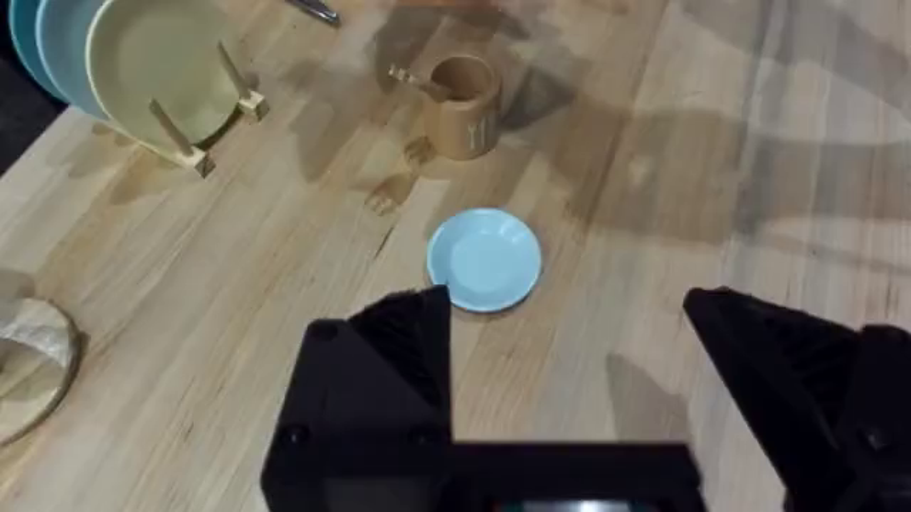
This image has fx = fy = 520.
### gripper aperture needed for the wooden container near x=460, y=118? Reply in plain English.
About 5.2 centimetres across.

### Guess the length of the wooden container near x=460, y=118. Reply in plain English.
7.5 centimetres, roughly.

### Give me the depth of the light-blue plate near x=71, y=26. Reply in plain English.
I'd say 34.9 centimetres.

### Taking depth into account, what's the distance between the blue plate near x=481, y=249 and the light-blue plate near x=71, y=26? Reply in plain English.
31.6 centimetres or so.

